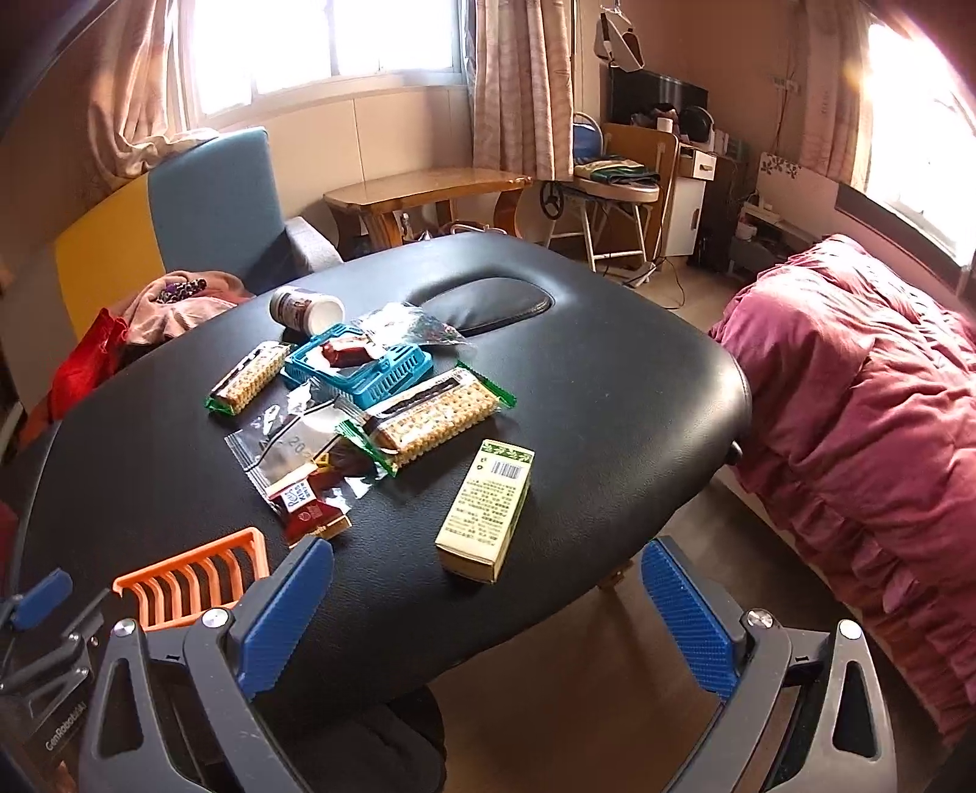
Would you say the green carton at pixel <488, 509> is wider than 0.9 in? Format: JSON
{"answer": true}
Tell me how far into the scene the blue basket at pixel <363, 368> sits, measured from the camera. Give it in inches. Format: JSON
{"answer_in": 11.5}
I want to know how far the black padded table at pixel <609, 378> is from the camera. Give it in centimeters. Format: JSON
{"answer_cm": 31.3}
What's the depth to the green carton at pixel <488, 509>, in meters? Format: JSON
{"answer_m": 0.188}
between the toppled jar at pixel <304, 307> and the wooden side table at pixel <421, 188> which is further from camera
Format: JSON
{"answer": "wooden side table"}
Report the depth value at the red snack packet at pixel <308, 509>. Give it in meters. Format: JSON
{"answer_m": 0.200}
